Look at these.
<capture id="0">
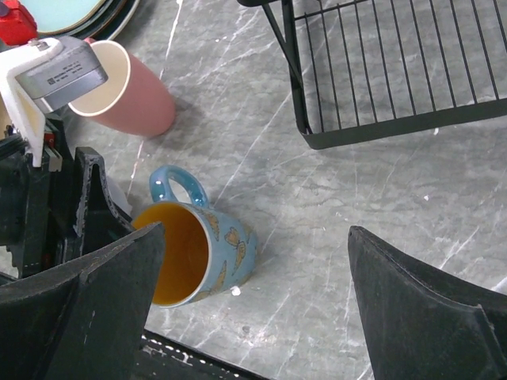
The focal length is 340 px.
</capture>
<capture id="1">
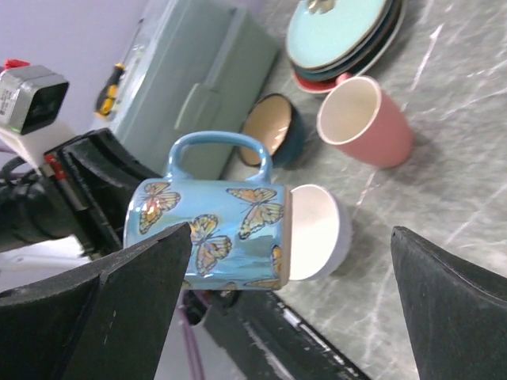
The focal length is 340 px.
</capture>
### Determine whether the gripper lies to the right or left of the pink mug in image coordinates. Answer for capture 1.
left

